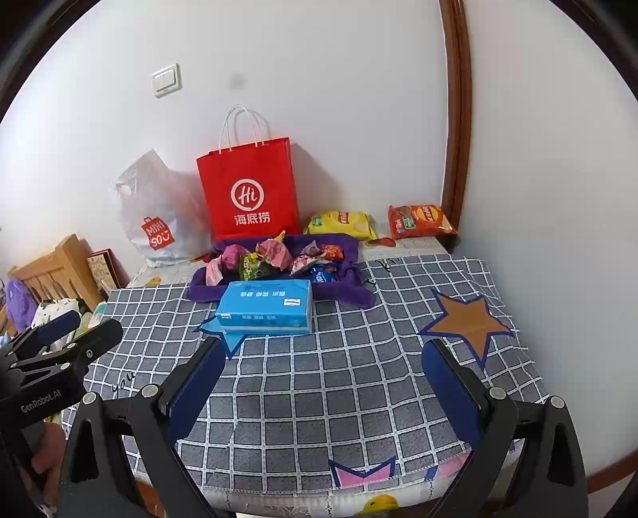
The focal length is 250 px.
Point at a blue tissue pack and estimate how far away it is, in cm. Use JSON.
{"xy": [251, 306], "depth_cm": 37.7}
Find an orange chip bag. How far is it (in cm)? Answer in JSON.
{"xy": [408, 220], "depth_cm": 64.2}
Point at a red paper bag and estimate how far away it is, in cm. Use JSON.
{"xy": [247, 182], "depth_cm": 53.5}
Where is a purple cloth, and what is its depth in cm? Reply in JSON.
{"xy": [349, 290], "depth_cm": 43.6}
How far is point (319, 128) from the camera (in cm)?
56.3
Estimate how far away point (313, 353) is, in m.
0.364
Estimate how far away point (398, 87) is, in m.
0.494
